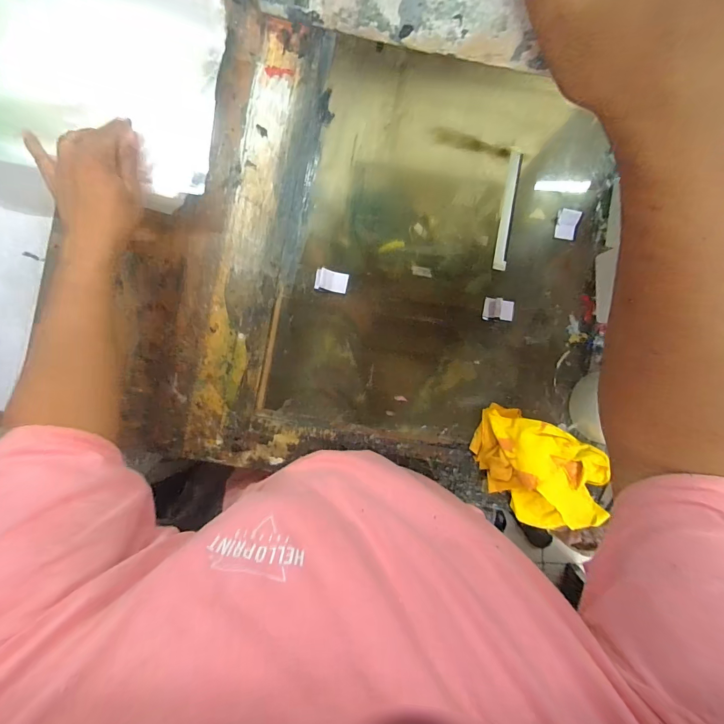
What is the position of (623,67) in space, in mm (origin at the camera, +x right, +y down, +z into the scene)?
(121, -137, 168)

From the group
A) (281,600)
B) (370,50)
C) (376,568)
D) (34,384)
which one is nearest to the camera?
(281,600)

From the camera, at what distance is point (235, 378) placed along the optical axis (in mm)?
482

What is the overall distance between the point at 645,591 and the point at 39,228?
0.734m

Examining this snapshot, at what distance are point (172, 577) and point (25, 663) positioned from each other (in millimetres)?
72

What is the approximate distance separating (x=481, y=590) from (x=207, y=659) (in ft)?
0.595

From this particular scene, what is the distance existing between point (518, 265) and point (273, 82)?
1.437ft

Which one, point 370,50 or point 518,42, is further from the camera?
point 370,50

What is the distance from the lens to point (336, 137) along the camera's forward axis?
0.497m

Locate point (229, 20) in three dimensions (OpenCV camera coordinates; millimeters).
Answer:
(-181, -468, 497)

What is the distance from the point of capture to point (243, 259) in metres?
0.488

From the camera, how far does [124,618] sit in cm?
20.1

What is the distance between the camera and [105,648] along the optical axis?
0.604 ft

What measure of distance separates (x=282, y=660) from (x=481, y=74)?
0.671 m

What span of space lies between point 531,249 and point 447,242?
0.696 m

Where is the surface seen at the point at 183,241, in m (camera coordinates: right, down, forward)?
(-0.239, -0.161, 0.485)

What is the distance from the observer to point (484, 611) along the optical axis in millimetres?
246

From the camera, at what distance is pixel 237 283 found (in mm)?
487

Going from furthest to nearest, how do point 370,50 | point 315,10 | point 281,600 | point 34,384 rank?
point 370,50 > point 34,384 > point 281,600 > point 315,10

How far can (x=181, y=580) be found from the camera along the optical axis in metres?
0.231

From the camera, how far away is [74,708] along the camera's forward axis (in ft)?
0.524

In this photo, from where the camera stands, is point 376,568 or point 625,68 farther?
point 376,568
